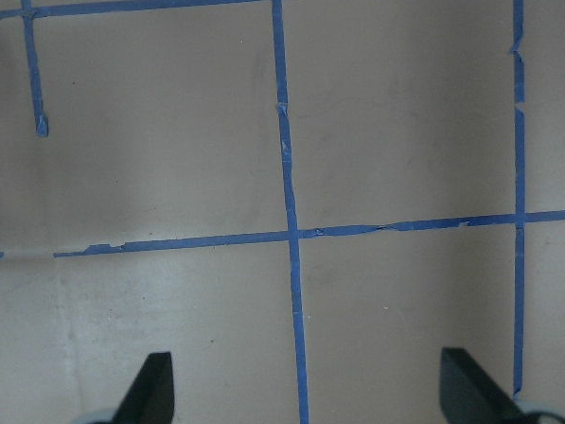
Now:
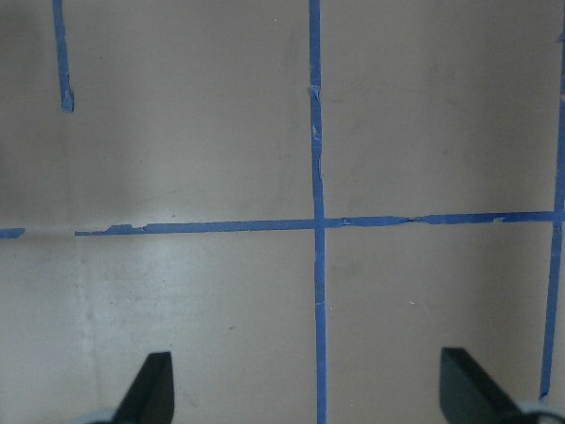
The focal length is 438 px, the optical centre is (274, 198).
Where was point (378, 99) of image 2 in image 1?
[343, 114]
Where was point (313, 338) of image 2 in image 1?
[292, 347]
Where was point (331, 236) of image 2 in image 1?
[305, 246]
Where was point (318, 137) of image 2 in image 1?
[288, 152]
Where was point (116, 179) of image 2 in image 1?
[93, 200]
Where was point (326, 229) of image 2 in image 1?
[300, 240]
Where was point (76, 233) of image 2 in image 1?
[54, 254]
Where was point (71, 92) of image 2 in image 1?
[45, 117]
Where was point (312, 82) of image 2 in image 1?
[280, 100]
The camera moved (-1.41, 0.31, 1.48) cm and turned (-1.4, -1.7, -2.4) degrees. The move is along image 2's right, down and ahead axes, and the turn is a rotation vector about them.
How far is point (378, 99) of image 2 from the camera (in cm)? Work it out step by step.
Match in image 1: (343, 114)
Lens distortion: small
With the camera's turn undone = (343, 114) rotated by (1.4, 1.7, 2.4) degrees = (360, 106)
Shift in x = 360 - 378 = -18 px
Pixels from centre = 360 - 274 = 86 px
Depth = (focal length × move right - pixels from centre × move ahead) / shift = (438 × (-1.41) - 86 × 1.48) / (-18) = (-617.58 - 127.28) / (-18) = -744.86 / (-18) = 41.4 cm
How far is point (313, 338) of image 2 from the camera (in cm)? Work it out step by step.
Match in image 1: (292, 347)
Lens distortion: small
With the camera's turn undone = (292, 347) rotated by (1.4, 1.7, 2.4) degrees = (299, 336)
Shift in x = 299 - 313 = -14 px
Pixels from centre = 299 - 274 = 25 px
Depth = (focal length × move right - pixels from centre × move ahead) / shift = (438 × (-1.41) - 25 × 1.48) / (-14) = (-617.58 - 37) / (-14) = -654.58 / (-14) = 46.8 cm
